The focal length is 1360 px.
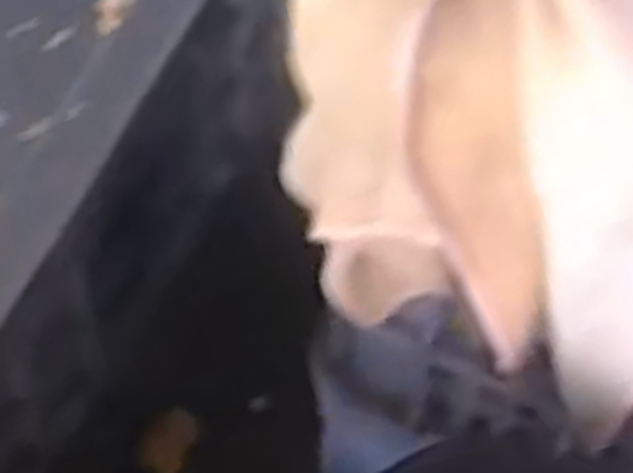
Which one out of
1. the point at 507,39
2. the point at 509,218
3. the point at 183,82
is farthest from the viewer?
the point at 183,82

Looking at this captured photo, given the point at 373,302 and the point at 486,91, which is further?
the point at 373,302

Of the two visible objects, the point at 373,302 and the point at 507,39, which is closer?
the point at 507,39

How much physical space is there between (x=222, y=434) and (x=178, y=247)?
0.445 ft

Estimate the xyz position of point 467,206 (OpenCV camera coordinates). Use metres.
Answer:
(0.044, -0.009, 0.409)

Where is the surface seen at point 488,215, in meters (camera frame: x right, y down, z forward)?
(0.050, -0.007, 0.408)

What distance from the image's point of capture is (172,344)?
89.2 centimetres

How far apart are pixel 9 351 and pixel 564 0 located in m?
0.495

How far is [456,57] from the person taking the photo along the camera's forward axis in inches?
14.79

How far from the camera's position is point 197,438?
0.906m

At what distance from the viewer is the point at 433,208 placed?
41.0 cm

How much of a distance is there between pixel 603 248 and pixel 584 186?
0.023m

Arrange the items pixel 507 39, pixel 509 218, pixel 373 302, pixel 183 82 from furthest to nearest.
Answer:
pixel 183 82, pixel 373 302, pixel 509 218, pixel 507 39

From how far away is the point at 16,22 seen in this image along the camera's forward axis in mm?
581

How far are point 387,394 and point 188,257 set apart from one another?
308 mm

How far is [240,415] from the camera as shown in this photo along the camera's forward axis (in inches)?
36.50

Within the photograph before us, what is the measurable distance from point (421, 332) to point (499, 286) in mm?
111

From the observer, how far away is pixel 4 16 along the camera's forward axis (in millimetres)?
582

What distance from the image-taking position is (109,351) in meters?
0.865

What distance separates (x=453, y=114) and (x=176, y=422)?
0.548m

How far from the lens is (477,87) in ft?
1.240

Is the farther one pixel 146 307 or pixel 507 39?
pixel 146 307

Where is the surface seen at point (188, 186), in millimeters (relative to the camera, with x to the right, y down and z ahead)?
(-81, -31, 862)
